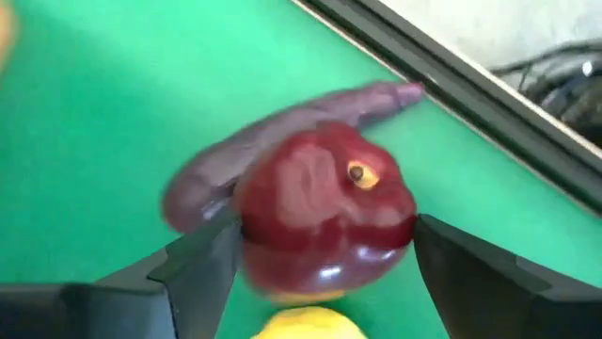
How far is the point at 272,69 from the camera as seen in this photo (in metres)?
0.195

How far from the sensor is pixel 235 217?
0.098 m

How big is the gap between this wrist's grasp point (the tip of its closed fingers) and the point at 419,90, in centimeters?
10.6

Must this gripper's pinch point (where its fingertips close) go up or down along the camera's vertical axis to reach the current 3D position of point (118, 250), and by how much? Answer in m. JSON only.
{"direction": "down", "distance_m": 0.037}

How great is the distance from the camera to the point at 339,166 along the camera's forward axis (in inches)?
3.99

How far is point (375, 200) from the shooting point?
0.099 metres

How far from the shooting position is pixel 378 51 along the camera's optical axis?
184mm

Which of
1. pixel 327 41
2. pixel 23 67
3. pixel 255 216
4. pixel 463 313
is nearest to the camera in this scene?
pixel 463 313

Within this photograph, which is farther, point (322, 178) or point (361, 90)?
point (361, 90)

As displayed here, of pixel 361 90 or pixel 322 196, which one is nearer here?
pixel 322 196

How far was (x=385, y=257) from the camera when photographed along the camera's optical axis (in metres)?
0.098

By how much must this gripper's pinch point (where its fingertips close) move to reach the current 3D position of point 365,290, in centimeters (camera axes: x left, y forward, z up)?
(-3.0, 8.7, -5.8)

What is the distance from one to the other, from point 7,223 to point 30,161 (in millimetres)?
49

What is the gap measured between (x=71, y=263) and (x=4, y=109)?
4.66 inches

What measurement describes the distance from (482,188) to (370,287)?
0.093 metres

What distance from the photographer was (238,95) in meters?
0.198

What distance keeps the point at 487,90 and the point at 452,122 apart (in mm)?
26

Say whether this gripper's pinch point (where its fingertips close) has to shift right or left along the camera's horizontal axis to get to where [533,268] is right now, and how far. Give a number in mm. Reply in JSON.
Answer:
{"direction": "right", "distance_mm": 41}

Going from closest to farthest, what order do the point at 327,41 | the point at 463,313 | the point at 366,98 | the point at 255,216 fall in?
the point at 463,313 < the point at 255,216 < the point at 366,98 < the point at 327,41

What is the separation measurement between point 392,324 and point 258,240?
143mm

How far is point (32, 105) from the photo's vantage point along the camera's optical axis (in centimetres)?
21.2

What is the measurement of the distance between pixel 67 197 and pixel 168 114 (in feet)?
0.314

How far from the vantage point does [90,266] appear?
0.701 ft

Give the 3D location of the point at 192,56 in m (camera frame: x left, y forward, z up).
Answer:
(0.072, 0.199, 0.075)

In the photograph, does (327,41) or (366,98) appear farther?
(327,41)

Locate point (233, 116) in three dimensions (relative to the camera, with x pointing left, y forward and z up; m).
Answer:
(0.045, 0.199, 0.036)

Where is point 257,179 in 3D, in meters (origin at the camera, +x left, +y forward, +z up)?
(0.015, 0.103, -0.003)
